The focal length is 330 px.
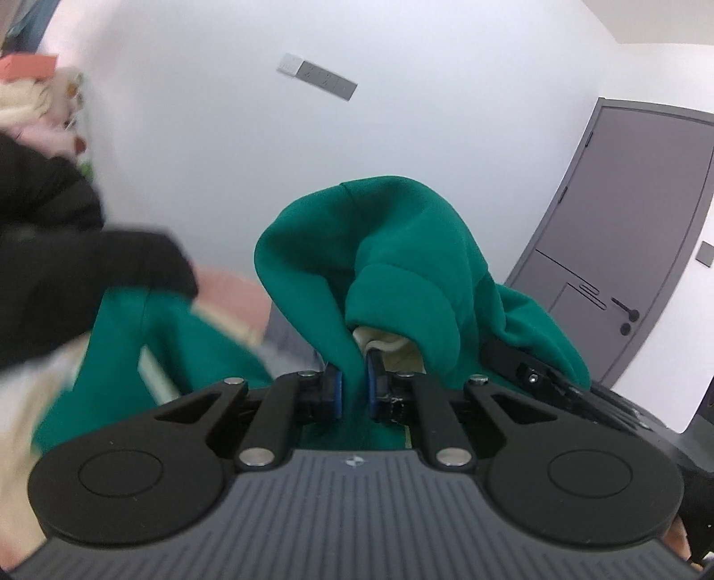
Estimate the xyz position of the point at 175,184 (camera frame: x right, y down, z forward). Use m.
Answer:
(-0.840, -0.467, 1.352)

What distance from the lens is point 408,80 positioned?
4.303 ft

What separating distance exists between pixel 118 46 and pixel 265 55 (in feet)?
2.567

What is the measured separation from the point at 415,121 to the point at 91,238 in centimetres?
142.1

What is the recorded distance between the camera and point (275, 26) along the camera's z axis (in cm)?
111.2

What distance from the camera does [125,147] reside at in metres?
1.215

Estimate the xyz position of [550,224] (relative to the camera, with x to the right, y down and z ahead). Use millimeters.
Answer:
(1105, -336, 1632)

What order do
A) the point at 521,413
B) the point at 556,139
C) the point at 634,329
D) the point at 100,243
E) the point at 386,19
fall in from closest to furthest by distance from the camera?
the point at 521,413
the point at 100,243
the point at 634,329
the point at 386,19
the point at 556,139

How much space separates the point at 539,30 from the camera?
1.200 metres

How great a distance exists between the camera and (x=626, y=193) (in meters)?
1.171

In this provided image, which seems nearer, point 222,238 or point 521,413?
point 521,413

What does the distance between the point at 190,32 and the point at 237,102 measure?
453mm

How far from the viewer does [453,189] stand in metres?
1.574

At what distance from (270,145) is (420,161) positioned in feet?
2.307

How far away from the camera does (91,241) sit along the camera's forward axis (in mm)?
341

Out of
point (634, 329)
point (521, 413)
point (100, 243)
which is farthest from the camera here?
point (634, 329)

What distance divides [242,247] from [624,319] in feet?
5.817

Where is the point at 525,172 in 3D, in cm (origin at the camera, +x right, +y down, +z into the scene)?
(93.3, -60.9, 157.2)

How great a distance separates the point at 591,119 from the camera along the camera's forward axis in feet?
4.725

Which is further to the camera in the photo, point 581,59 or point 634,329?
point 581,59

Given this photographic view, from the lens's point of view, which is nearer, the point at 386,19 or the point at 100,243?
the point at 100,243

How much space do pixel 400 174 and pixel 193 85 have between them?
1066mm

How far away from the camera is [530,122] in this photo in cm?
144.7
